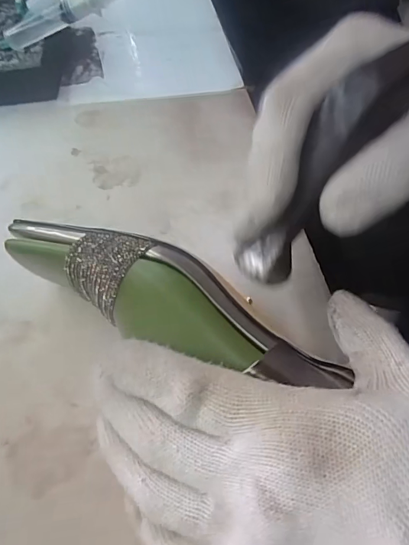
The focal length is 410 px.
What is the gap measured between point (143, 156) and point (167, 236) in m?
0.08

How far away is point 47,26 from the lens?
0.34m

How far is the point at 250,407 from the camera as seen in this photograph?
158mm

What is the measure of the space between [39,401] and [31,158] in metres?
0.19

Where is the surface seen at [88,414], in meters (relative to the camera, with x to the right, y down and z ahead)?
(-0.065, 0.080, 0.243)

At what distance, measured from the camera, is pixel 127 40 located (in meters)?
0.40

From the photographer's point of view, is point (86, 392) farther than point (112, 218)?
No

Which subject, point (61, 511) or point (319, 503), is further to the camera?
point (61, 511)

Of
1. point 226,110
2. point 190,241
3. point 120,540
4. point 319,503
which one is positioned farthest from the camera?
point 226,110

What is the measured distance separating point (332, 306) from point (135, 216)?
0.16m

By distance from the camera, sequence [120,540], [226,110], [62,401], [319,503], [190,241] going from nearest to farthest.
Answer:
[319,503], [120,540], [62,401], [190,241], [226,110]

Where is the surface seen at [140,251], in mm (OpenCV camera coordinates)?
(-30, -11, 195)

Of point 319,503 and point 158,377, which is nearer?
point 319,503

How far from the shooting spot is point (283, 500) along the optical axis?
0.472 feet

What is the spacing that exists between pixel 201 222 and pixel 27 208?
131mm

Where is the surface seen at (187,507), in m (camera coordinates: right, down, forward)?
(-0.006, 0.094, 0.170)

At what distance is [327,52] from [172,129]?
0.634 ft

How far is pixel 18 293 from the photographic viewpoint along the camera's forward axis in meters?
0.28

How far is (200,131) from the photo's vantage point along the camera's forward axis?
1.110ft

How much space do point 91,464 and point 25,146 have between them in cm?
24.9

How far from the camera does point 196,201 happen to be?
30.6cm

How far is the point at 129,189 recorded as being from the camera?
316 mm

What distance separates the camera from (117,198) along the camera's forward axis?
1.026 feet
